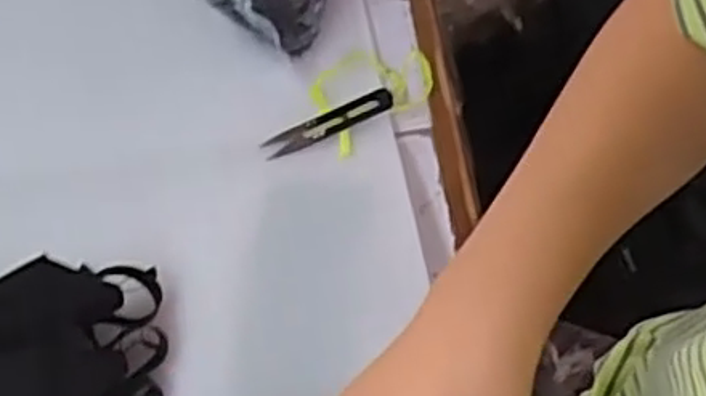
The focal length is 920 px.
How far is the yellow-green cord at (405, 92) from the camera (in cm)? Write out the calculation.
Edges: (321, 113), (415, 48)
True size ≈ 8.5 cm
Size in pixels = √((415 − 321)² + (113 − 48)²) = 114 px
Distance from the camera = focal length × true size ÷ size in pixels = 920 × 8.5 ÷ 114 = 68.6 cm
